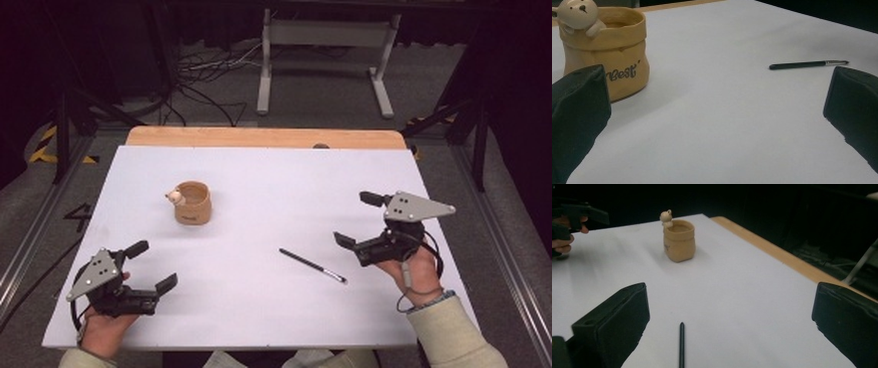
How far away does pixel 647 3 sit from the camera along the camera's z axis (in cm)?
228.4

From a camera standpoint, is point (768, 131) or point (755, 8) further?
point (755, 8)

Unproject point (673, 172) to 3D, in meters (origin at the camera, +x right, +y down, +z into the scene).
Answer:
(-0.031, 0.060, 0.164)

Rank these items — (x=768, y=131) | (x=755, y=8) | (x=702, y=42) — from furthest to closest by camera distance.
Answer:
(x=755, y=8) > (x=702, y=42) > (x=768, y=131)

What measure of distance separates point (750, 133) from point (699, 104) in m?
0.06

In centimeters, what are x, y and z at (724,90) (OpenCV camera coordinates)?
(1.1, -0.1, 26.2)

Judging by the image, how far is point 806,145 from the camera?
20.8 cm

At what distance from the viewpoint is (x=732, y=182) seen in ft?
0.54

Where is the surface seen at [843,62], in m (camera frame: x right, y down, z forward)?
(0.215, -0.051, 0.377)

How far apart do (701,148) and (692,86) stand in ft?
0.30

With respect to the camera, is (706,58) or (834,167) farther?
(706,58)

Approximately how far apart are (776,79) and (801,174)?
0.15 m

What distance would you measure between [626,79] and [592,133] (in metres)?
0.15

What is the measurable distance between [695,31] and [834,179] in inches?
12.84

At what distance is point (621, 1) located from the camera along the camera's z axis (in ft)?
5.55

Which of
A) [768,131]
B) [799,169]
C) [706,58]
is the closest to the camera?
[799,169]

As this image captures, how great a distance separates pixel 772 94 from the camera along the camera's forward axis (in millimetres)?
271

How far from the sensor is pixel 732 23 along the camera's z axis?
483 mm

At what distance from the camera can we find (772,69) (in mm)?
325

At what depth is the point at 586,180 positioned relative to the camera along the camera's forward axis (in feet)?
0.48

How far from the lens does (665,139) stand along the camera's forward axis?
0.19 m

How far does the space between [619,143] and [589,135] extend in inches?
4.74

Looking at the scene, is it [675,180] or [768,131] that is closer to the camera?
[675,180]
